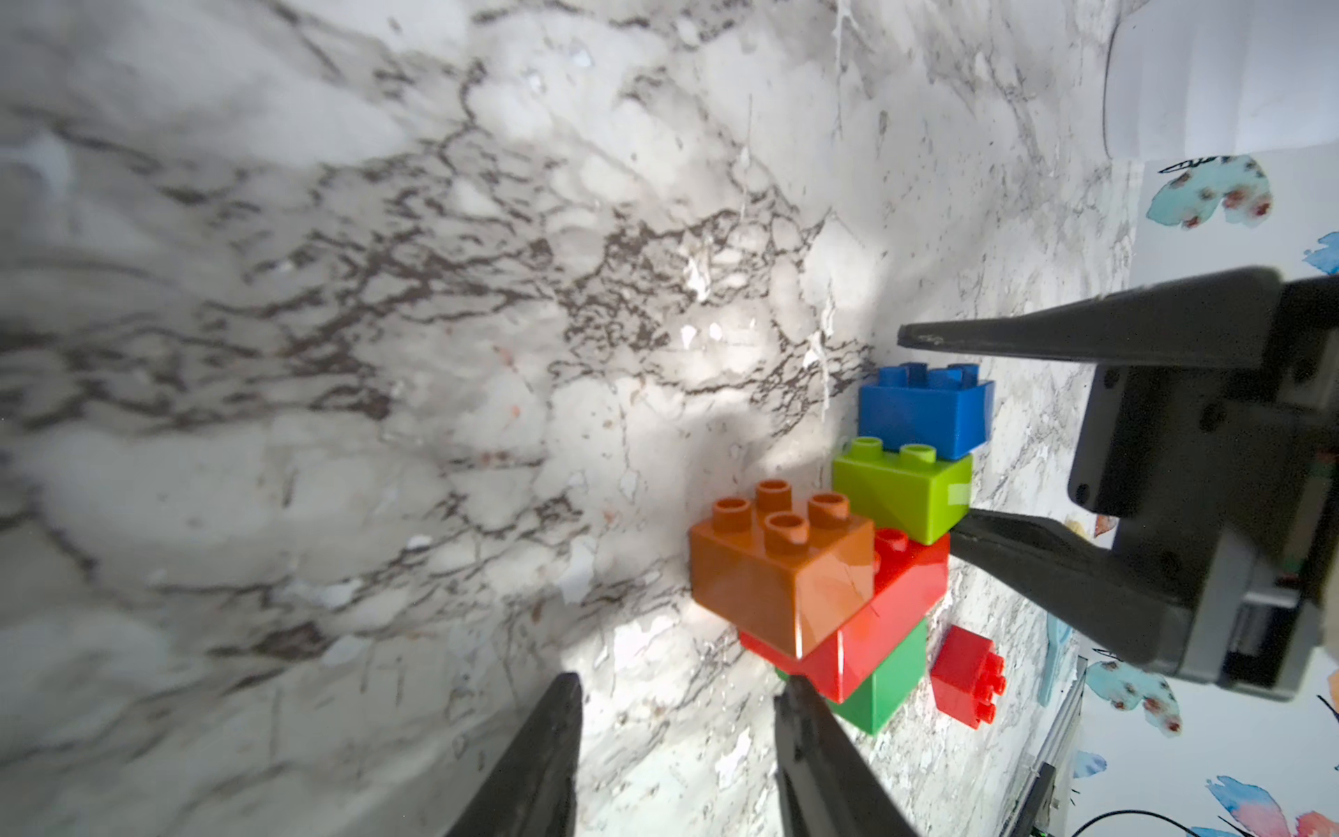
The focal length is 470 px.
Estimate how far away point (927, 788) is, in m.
0.261
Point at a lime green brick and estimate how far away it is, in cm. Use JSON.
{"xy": [909, 489], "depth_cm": 13.7}
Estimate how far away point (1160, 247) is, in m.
0.541
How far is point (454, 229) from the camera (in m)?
0.077
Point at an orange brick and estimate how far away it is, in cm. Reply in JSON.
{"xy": [783, 570], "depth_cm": 9.4}
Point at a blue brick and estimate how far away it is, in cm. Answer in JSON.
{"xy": [923, 405], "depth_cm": 14.5}
